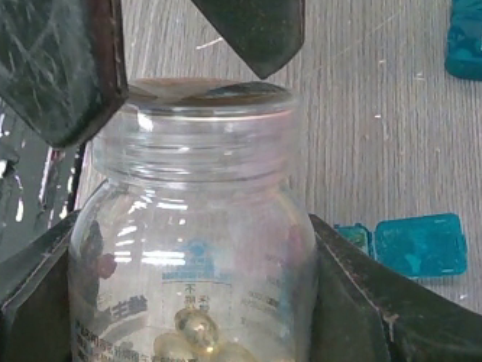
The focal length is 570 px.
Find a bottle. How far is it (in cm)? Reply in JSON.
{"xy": [191, 272], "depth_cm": 9.6}
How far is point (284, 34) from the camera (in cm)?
12.9
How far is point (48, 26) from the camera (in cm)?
7.0
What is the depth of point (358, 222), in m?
0.30
